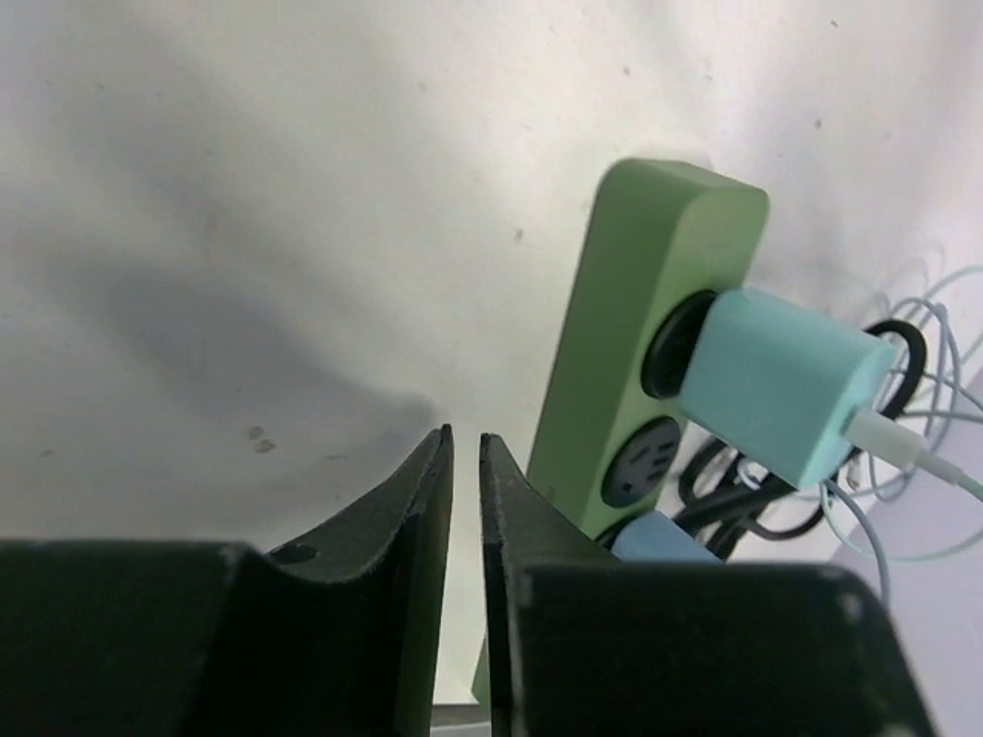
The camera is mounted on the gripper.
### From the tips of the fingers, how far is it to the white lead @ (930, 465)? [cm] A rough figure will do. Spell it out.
Eleven centimetres.

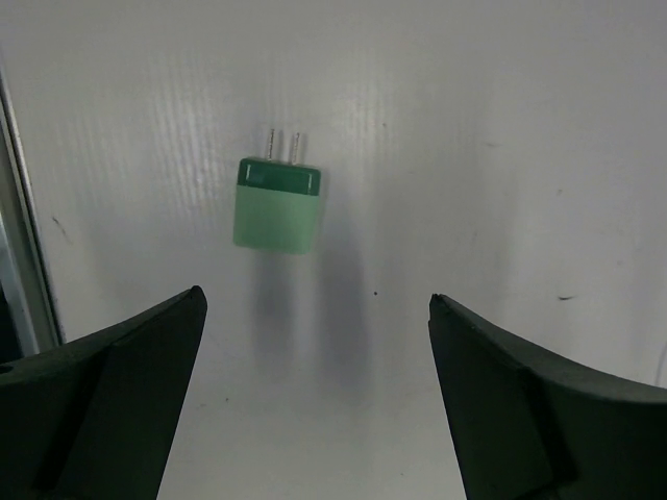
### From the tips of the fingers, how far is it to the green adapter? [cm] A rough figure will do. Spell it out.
Seven centimetres.

